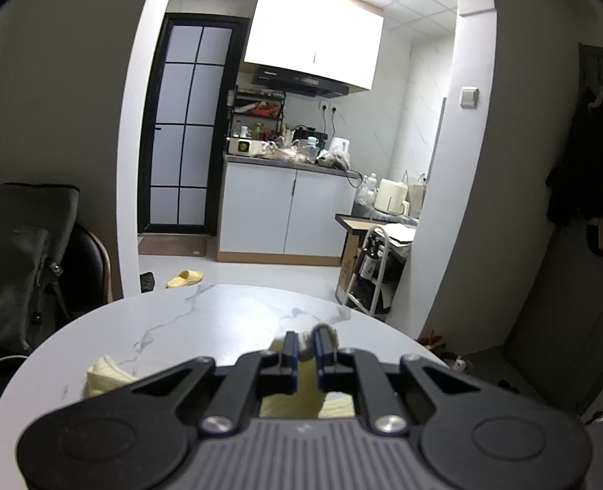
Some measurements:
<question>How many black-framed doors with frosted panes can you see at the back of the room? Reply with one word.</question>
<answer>One</answer>
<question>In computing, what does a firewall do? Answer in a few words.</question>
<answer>Filters network traffic</answer>
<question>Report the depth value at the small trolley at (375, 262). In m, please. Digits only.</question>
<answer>1.34</answer>
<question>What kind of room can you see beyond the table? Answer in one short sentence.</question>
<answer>It is a small kitchen with white cabinets.</answer>
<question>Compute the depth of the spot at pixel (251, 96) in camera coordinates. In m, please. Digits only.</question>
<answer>2.09</answer>
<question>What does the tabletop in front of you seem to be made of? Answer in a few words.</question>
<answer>White marble or a marble-look material</answer>
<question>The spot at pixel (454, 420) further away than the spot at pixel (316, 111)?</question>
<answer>No.</answer>
